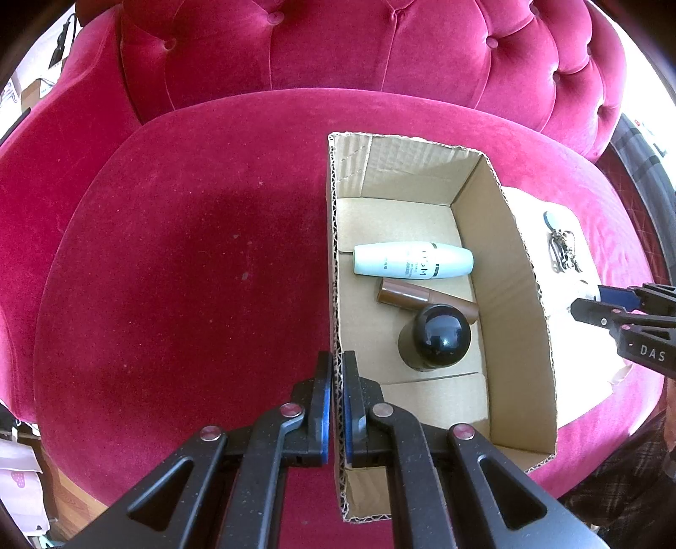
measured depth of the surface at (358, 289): 179 mm
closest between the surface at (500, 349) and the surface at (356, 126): The surface at (500, 349)
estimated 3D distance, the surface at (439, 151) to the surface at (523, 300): 117 mm
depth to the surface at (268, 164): 231 mm
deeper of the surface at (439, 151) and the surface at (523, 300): The surface at (439, 151)
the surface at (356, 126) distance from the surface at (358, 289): 210 mm
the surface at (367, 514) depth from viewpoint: 120 mm
